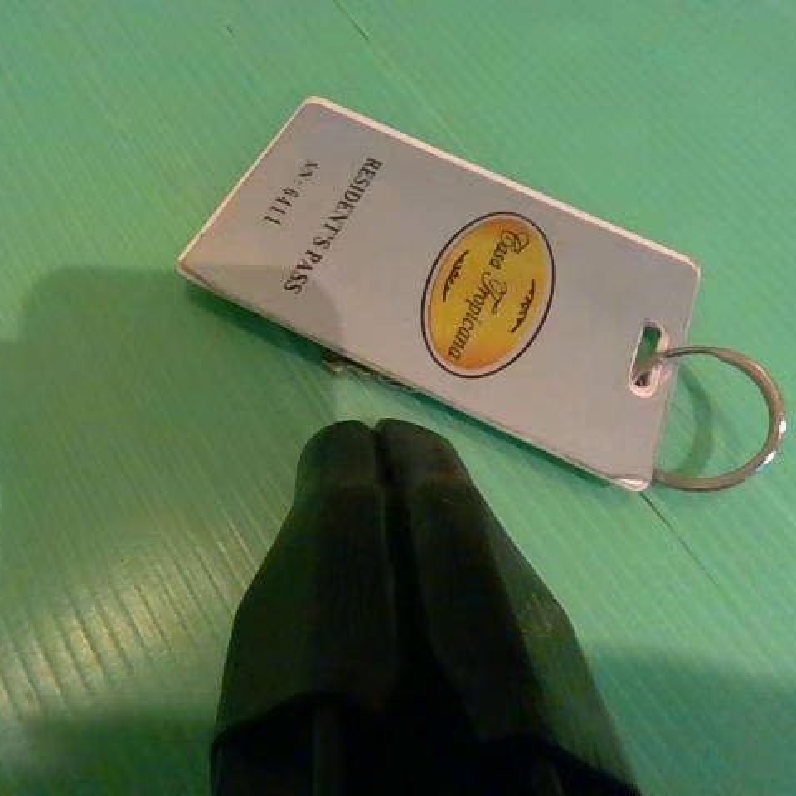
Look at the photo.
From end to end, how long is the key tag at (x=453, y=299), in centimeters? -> close to 10.1 cm
